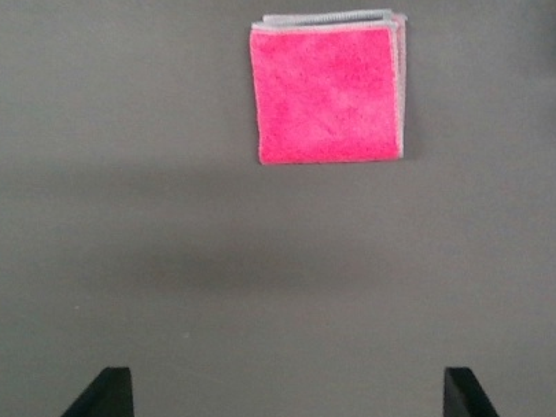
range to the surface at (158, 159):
486 millimetres
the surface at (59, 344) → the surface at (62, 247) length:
108 millimetres
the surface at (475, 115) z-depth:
434 millimetres
